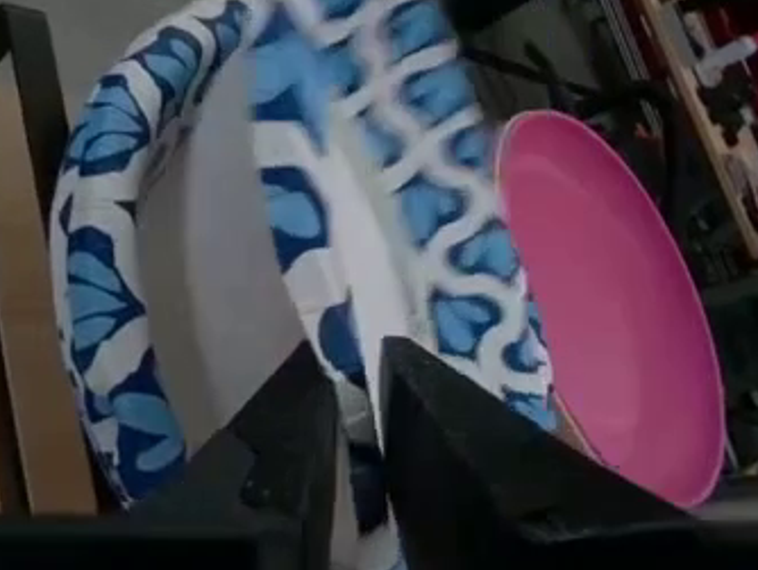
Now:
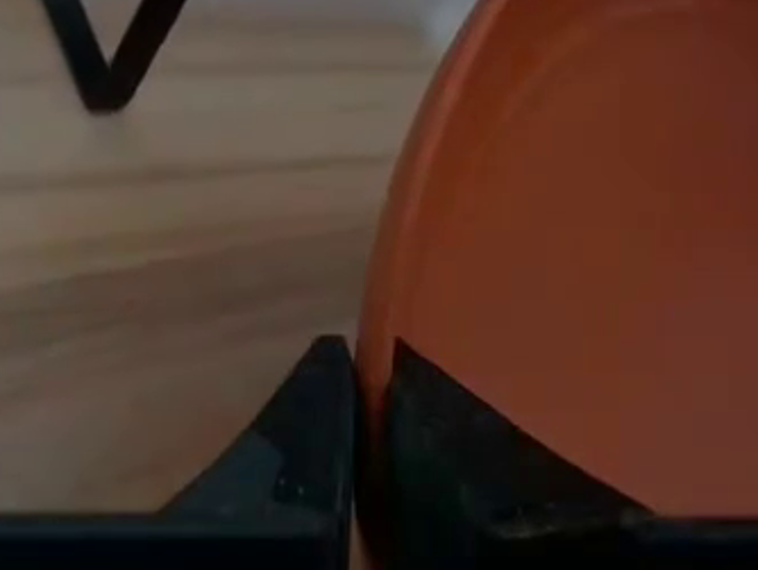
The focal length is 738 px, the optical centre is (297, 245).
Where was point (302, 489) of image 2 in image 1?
on the gripper
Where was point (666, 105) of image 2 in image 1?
out of view
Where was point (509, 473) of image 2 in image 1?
on the gripper
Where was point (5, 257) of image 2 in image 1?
out of view
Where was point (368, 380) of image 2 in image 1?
on the gripper
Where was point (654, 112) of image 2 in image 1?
out of view
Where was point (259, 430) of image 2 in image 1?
on the gripper
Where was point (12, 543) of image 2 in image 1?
on the gripper
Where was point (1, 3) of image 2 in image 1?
out of view
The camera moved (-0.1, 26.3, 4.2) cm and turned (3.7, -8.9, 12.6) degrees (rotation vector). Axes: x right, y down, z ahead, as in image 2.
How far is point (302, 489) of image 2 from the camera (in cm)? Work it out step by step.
Match in image 1: it moves with the camera, so can't triangulate
Depth: about 6.2 cm
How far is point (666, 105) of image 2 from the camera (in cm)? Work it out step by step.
Match in image 1: out of view, so can't triangulate
Depth: about 14.6 cm
